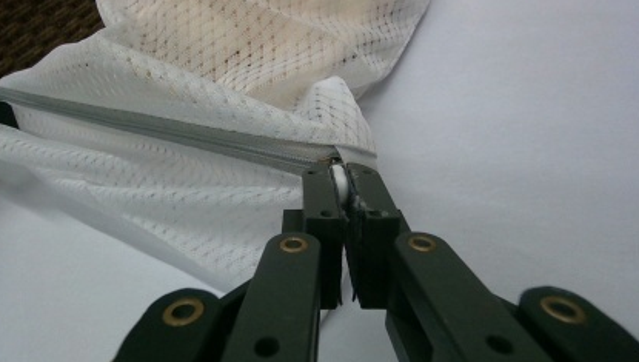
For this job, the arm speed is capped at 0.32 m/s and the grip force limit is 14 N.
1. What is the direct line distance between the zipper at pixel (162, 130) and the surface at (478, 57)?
About 18.9 cm.
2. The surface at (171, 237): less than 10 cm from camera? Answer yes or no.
no
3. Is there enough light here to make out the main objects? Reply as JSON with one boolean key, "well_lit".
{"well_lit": true}
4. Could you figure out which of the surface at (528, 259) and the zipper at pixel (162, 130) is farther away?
That's the zipper at pixel (162, 130).
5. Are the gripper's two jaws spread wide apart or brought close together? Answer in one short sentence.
The gripper's two jaws are brought close together.
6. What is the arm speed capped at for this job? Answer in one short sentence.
The arm speed is capped at 0.32 m/s.
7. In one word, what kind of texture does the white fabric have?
Mesh
